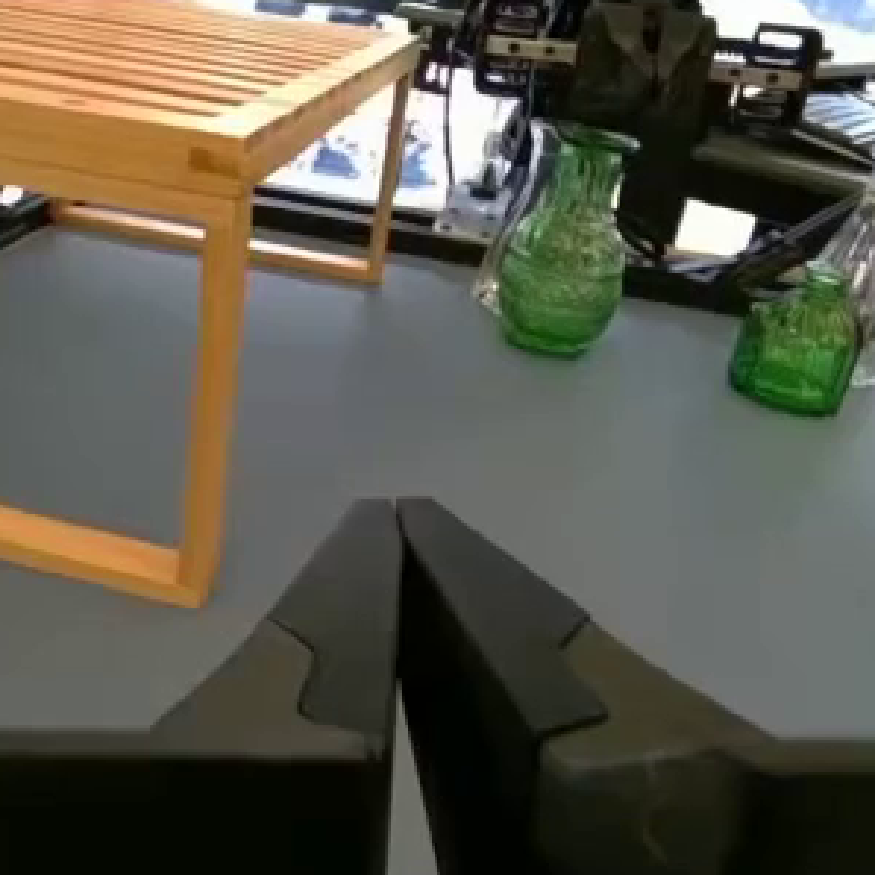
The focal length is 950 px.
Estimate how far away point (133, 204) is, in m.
0.28
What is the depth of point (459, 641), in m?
0.07
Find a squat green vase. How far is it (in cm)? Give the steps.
Position in the image: (562, 268)
Edges: (552, 355), (578, 124)
Size in the image = √((578 - 552)² + (355 - 124)²) = 232 px
True size ≈ 13.7 cm
Distance = focal length · true size / size in the image = 950 · 13.7 / 232 = 56.1 cm
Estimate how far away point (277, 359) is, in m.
0.54
